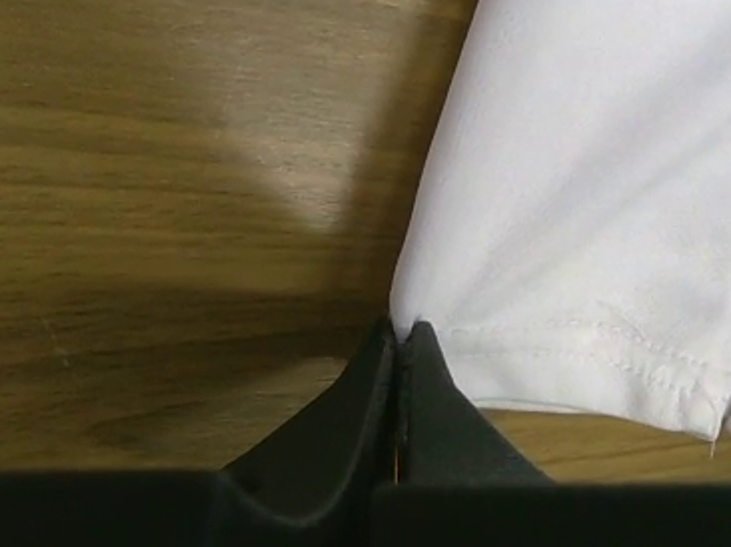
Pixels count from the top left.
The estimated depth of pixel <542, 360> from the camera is 170 mm.
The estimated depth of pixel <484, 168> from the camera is 144 mm.
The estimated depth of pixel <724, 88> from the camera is 161 mm.
